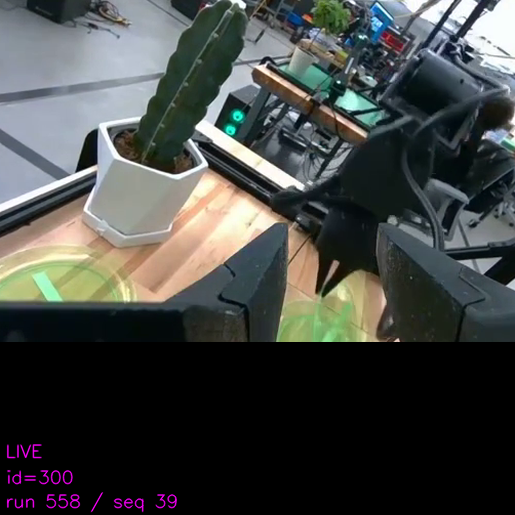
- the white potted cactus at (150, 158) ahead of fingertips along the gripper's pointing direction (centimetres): 32.2
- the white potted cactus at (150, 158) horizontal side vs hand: left
